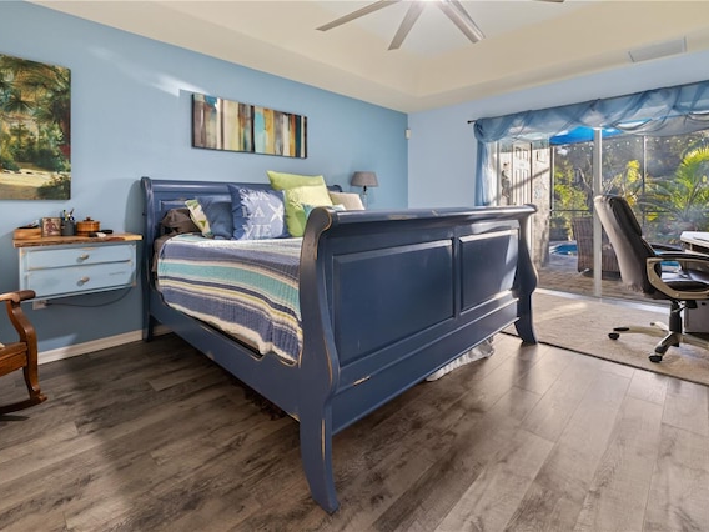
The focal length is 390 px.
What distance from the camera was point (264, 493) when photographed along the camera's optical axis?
135 cm

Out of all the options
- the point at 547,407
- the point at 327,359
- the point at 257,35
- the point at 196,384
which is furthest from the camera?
the point at 257,35

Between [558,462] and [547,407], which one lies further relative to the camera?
[547,407]

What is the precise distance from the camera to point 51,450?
64.0 inches

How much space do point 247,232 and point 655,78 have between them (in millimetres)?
3948

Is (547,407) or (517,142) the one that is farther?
(517,142)

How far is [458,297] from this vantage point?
1.99 m

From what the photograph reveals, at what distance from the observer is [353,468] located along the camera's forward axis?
147 cm

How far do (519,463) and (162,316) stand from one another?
2.36 m

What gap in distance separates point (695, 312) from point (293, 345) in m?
3.07

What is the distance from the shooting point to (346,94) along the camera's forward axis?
176 inches

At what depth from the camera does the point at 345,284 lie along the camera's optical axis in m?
1.38

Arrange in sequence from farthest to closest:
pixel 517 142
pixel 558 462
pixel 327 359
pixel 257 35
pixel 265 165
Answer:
pixel 517 142 → pixel 265 165 → pixel 257 35 → pixel 558 462 → pixel 327 359

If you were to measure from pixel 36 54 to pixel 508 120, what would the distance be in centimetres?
428

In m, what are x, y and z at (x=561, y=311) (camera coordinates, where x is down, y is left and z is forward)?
(0.43, -1.93, 3.59)

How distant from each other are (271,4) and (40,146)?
196cm

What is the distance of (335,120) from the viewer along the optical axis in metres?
4.41

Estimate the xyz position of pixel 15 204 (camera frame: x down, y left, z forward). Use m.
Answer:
(-0.39, 2.12, 2.48)

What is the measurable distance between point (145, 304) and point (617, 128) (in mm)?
4663

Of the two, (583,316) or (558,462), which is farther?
(583,316)

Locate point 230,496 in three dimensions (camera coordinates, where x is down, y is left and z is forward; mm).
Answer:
(786, 423, 1335)

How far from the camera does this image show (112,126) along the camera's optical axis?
282 centimetres

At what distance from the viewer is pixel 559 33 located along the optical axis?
11.7 ft
